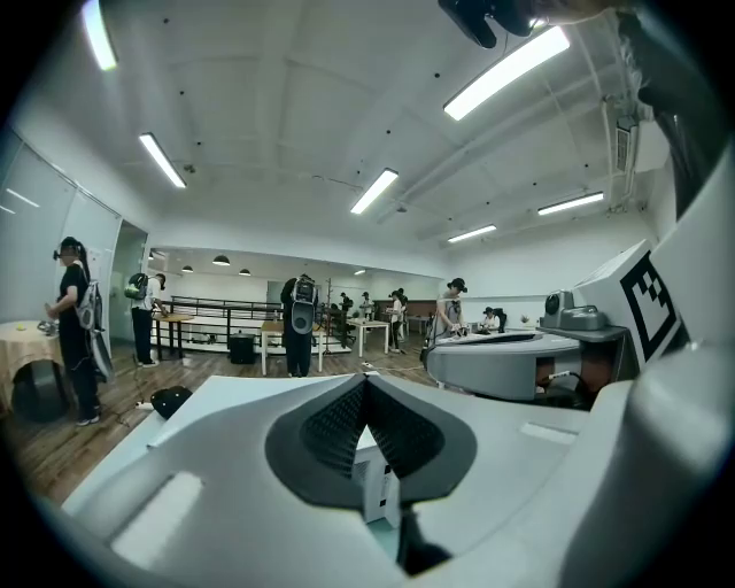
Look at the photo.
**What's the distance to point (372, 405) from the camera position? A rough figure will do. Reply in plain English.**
0.1 metres or so.

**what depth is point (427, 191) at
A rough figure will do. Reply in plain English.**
The camera is 2.9 metres from point (427, 191).

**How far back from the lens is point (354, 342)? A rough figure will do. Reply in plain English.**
The depth is 4.7 metres.

